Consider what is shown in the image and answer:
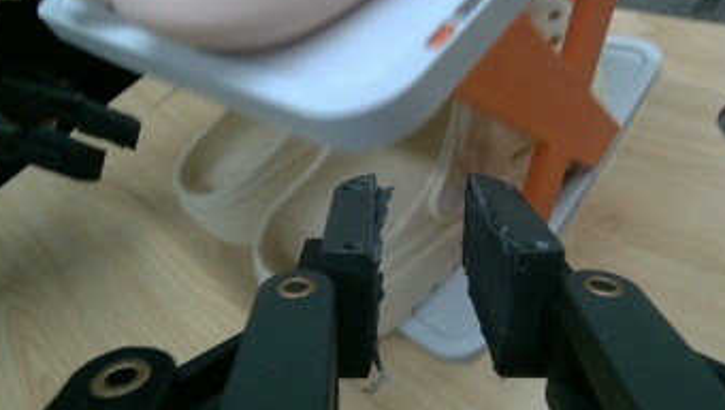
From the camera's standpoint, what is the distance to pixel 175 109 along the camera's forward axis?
478 millimetres

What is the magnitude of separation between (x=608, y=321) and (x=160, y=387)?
5.8 centimetres

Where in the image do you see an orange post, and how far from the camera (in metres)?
(574, 71), 0.178 metres

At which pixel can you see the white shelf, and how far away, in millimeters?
(361, 71), 118 millimeters

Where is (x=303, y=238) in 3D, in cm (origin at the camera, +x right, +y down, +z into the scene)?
(-3.2, 1.8, 25.8)

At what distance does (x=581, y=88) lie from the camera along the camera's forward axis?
0.624 ft

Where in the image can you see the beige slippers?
(254, 195)

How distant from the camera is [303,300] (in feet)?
0.224

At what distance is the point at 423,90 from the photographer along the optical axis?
111 mm

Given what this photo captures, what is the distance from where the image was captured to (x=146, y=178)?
0.420m

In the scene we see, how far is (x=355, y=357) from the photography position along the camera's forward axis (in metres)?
0.080

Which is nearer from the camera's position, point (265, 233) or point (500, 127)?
point (500, 127)

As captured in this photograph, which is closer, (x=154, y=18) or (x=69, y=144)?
(x=154, y=18)

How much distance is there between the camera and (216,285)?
321 millimetres

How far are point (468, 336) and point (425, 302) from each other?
0.098 feet

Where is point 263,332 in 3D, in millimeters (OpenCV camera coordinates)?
(-13, 17, 62)

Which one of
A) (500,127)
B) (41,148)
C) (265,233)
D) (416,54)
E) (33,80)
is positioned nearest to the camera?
(416,54)

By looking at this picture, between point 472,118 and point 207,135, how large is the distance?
0.626ft

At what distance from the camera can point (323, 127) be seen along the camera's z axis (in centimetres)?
11.4

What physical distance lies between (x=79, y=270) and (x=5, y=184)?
203mm
